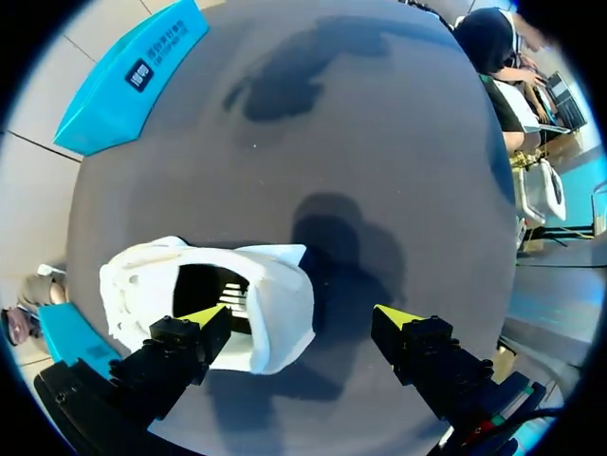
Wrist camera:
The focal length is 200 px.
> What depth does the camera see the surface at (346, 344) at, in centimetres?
That's 18.6 centimetres.
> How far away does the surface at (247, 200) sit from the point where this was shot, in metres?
The depth is 0.207 metres.
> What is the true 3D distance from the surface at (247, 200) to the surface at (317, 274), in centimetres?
The distance is about 10.5 centimetres.
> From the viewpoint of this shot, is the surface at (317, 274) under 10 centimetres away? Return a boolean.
false
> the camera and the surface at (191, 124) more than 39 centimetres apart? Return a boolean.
false
